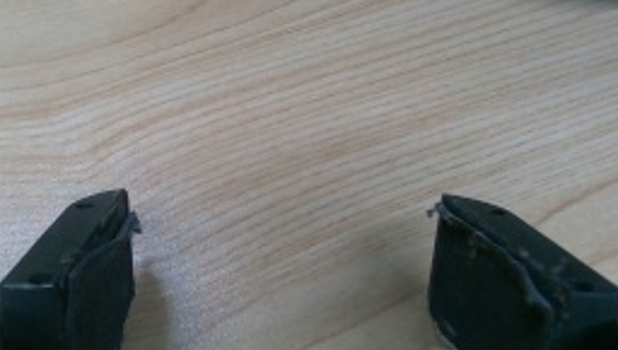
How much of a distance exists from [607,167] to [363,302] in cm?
7.3

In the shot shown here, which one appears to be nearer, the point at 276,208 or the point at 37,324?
the point at 37,324

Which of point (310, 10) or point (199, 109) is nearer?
point (199, 109)

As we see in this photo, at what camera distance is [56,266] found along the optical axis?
6.4cm

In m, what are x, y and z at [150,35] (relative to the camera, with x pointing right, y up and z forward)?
(-0.044, 0.039, 0.142)

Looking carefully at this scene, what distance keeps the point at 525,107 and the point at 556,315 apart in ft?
0.293

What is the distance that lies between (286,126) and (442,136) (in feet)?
0.129

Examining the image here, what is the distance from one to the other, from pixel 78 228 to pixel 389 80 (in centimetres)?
9.6

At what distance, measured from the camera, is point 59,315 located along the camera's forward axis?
6.0 centimetres

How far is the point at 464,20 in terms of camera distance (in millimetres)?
163

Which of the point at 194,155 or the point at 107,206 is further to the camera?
the point at 194,155

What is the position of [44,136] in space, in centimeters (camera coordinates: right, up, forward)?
(-6.4, 1.0, 12.0)

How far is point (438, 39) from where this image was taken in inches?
6.18

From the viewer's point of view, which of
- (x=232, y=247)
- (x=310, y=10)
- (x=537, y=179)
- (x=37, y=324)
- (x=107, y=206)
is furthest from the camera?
(x=310, y=10)

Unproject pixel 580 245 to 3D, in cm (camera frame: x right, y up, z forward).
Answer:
(6.0, -1.6, 12.6)

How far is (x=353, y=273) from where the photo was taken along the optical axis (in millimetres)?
114

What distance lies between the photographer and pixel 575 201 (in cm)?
13.3

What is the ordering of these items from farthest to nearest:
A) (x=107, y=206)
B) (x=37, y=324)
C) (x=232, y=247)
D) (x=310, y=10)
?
(x=310, y=10)
(x=232, y=247)
(x=107, y=206)
(x=37, y=324)

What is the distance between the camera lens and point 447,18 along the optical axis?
0.162m

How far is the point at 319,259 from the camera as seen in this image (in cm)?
11.4

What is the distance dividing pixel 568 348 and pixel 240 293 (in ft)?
0.197

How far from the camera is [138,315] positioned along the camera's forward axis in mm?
101
